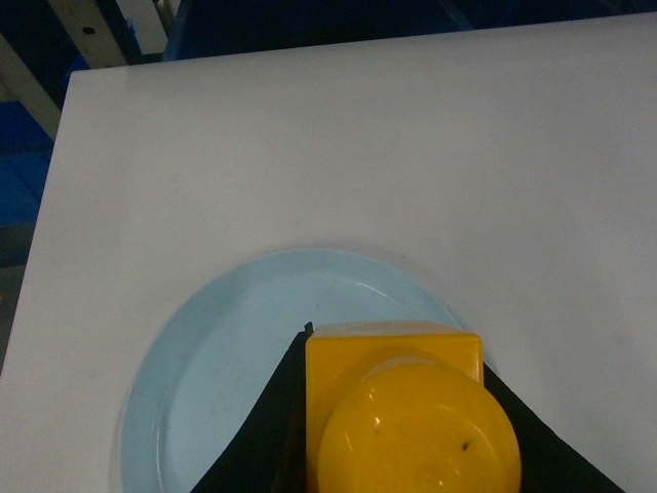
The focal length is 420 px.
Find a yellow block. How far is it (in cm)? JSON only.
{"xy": [404, 418], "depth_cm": 5.8}
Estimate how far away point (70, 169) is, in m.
0.308
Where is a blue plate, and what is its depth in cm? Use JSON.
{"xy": [203, 374], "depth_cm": 22.4}
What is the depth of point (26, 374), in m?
0.230
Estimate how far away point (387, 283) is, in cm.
24.4
